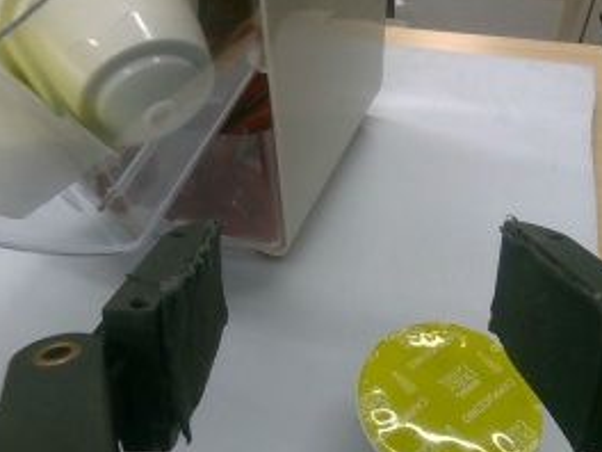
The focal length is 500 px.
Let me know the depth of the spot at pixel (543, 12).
About 64.4in
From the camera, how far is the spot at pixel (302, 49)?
About 7.1in
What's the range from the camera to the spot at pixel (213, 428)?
About 7.2in
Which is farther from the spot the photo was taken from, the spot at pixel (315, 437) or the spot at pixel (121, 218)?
The spot at pixel (315, 437)
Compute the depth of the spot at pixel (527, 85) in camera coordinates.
About 13.9in
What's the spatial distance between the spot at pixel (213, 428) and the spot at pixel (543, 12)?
About 73.4in
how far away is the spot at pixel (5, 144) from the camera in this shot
About 4.2in
